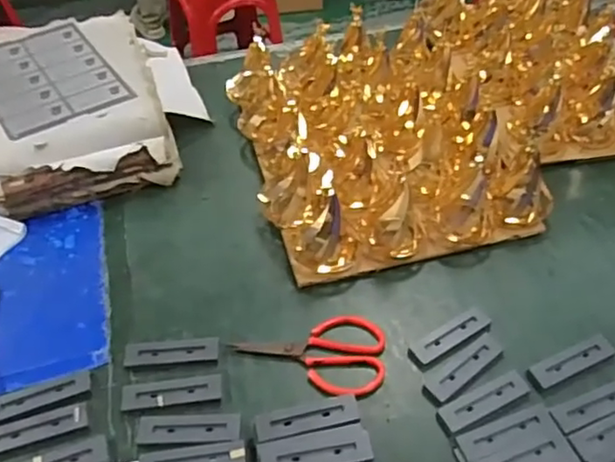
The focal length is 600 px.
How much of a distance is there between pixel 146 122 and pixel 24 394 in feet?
1.312

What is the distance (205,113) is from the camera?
1.025 meters

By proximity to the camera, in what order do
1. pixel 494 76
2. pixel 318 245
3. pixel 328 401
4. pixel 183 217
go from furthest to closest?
pixel 494 76, pixel 183 217, pixel 318 245, pixel 328 401

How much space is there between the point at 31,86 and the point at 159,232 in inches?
13.43

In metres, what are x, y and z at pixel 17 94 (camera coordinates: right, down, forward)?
(-0.450, -0.212, 0.953)

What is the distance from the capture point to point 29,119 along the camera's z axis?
0.909 m

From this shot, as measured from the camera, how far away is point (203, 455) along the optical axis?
640 mm

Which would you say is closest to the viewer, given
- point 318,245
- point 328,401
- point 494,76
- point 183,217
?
point 328,401

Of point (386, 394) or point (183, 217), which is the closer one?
point (386, 394)

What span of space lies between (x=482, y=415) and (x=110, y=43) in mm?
849

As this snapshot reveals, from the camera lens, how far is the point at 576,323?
73.2cm

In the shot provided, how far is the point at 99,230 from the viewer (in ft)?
2.830

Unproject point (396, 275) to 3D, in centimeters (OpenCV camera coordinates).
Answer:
(12.0, 6.0, 81.2)

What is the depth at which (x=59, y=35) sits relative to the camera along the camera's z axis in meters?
1.074

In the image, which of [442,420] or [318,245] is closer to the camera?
[442,420]

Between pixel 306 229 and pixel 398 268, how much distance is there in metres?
0.140

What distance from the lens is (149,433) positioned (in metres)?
0.653

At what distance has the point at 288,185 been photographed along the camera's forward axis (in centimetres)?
81.9

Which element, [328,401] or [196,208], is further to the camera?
[196,208]

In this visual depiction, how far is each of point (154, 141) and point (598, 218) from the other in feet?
2.120

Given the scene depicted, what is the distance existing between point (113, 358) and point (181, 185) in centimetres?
30.4

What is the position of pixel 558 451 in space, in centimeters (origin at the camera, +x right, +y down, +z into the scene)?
(26.3, 23.0, 62.1)

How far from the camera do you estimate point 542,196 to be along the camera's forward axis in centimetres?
82.4
